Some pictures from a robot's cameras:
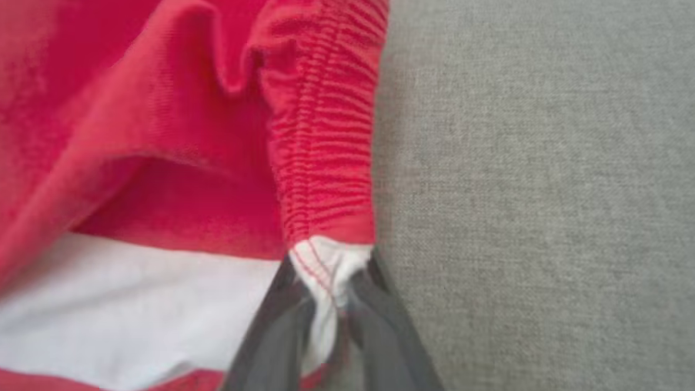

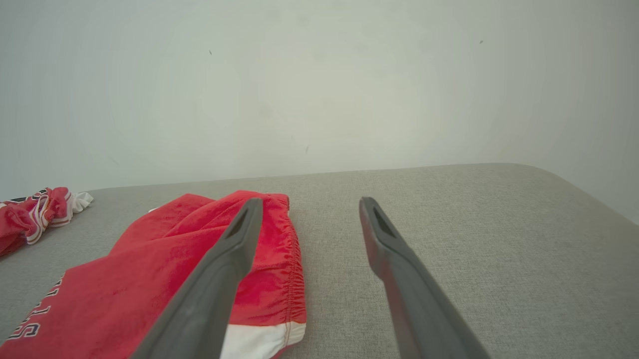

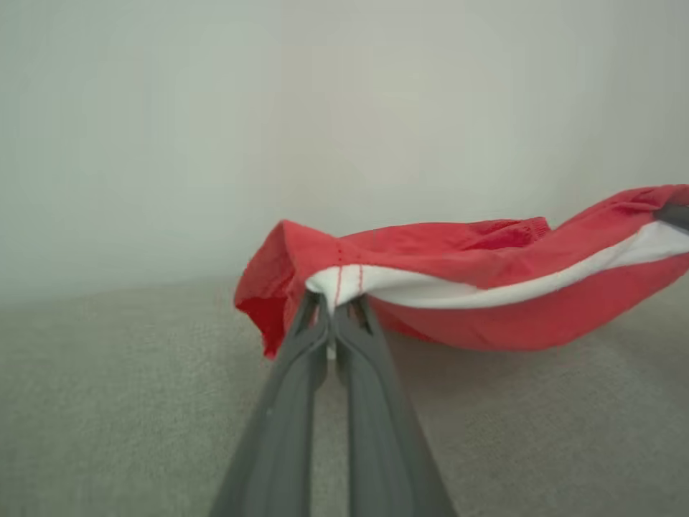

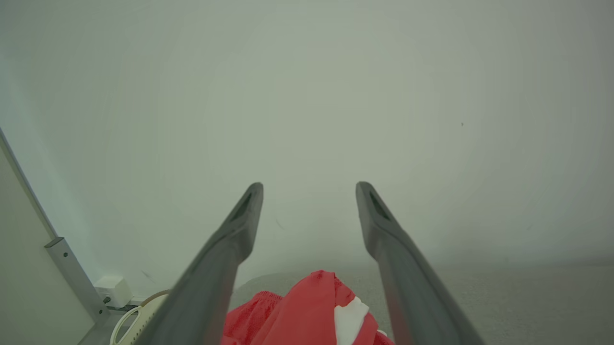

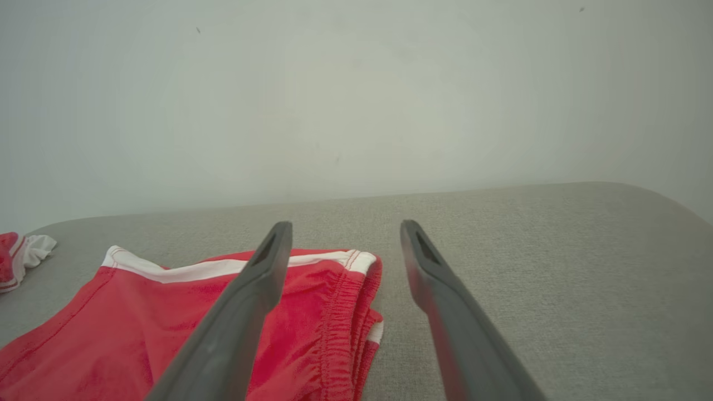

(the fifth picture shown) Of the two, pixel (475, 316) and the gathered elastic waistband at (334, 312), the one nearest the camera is pixel (475, 316).
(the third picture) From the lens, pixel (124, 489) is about 4.9 inches away.
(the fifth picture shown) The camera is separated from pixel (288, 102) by 17.7 inches.
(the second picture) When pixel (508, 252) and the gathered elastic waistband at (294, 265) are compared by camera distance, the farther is pixel (508, 252).
